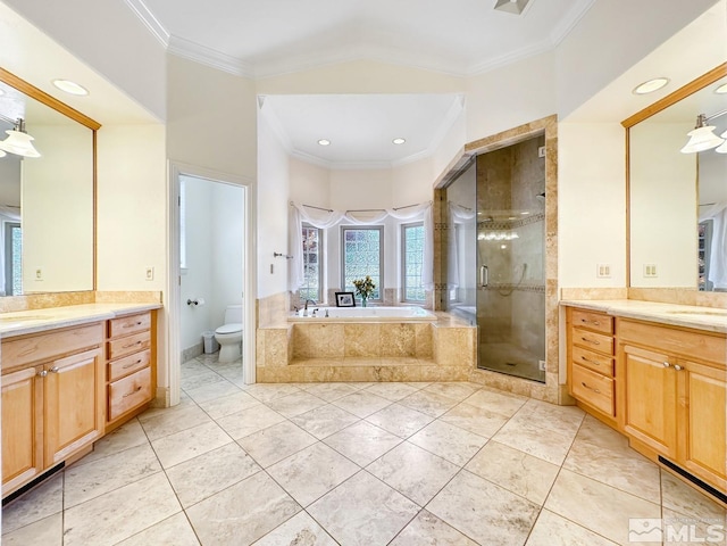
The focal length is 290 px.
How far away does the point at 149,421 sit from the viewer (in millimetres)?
2096

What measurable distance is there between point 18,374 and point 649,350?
3215 mm

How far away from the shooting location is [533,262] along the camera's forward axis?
9.68ft

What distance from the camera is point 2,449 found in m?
1.25

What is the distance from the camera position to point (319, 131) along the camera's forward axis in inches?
137

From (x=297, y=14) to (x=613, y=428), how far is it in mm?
3776

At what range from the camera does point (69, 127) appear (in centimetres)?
211

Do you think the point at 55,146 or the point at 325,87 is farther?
the point at 325,87

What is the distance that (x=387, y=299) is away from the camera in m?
4.49

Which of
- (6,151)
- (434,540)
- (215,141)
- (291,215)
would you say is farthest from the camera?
(291,215)

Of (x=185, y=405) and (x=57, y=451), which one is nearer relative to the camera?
(x=57, y=451)

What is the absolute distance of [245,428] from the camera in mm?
2002

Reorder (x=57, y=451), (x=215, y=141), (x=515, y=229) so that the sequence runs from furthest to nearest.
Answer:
(x=515, y=229) > (x=215, y=141) > (x=57, y=451)

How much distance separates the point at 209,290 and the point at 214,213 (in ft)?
3.50

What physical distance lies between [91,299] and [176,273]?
2.10ft

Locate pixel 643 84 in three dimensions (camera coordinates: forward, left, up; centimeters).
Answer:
(185, -181, 121)

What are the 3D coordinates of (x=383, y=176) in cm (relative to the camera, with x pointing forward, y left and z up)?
(443, -31, 149)

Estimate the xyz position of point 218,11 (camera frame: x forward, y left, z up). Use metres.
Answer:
(2.08, 1.05, 1.90)

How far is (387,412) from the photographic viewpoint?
7.23 feet

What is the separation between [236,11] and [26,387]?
2.65 m

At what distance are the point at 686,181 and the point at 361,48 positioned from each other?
276cm

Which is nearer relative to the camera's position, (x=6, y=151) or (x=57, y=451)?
(x=57, y=451)

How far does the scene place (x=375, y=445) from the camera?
1.79m
